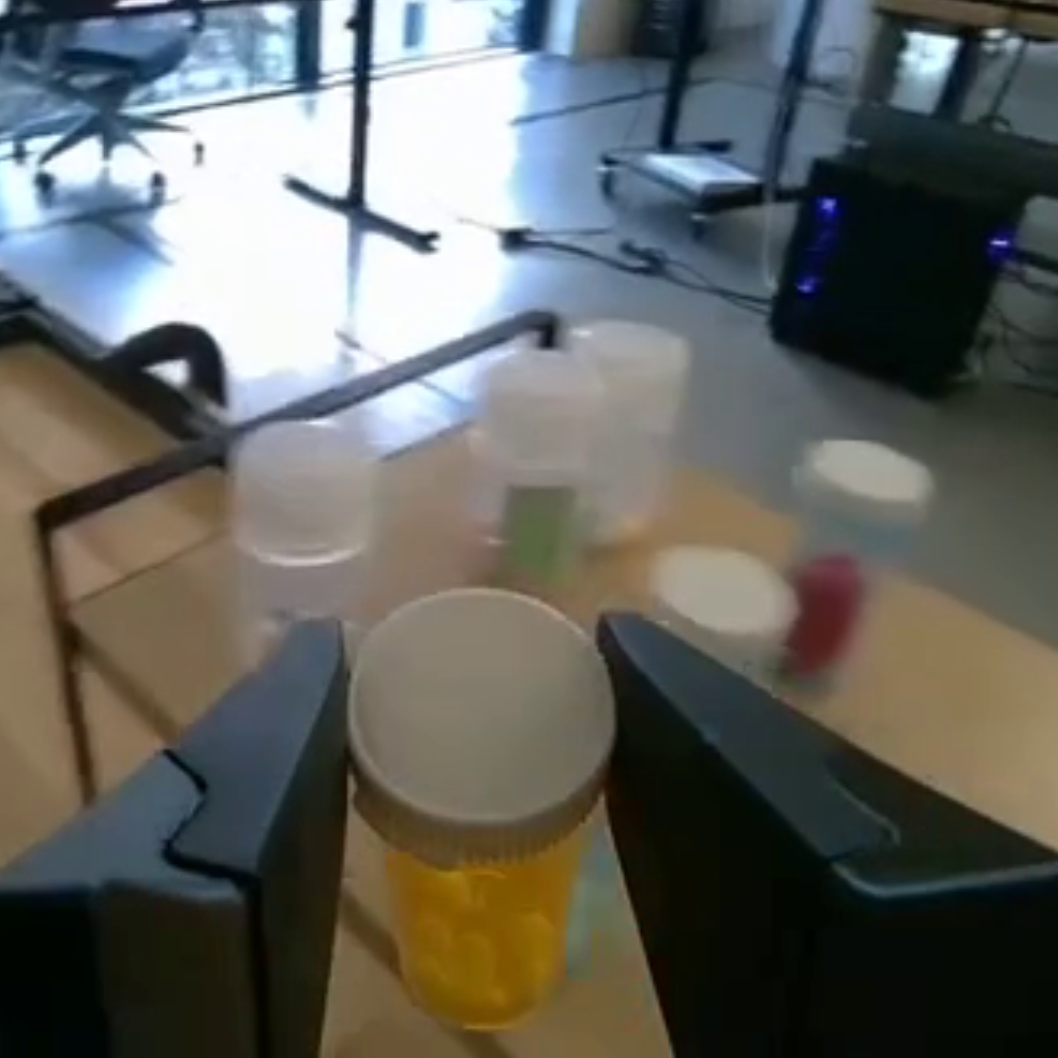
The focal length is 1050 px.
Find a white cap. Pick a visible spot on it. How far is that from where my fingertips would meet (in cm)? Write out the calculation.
Where the fingertips would meet: pixel (482, 656), depth ≈ 10.9 cm
White cap: pixel (483, 715), depth ≈ 9.5 cm
Ahead = object depth − fingertip depth = 9.5 − 10.9 = -1.4 cm
Right of the fingertips ≈ -0.1 cm
Down from the fingertips ≈ 0.3 cm
Distance = √(ahead² + right² + down²) = √((-1.4)² + (-0.1)² + 0.3²) = 1.4 cm
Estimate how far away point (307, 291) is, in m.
2.908
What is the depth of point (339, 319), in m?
2.756
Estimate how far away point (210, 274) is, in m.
2.957
